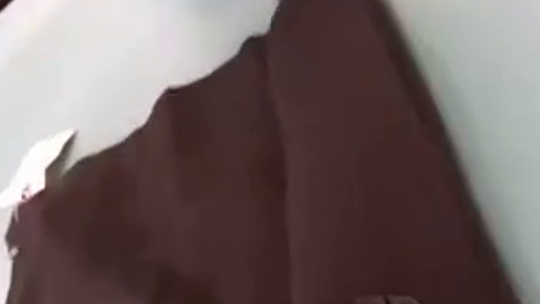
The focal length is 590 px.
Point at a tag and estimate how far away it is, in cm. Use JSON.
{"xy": [37, 167], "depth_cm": 35.0}
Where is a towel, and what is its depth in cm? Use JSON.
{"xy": [235, 237], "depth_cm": 22.4}
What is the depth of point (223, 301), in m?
0.215
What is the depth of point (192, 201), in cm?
24.5
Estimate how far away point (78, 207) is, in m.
0.290
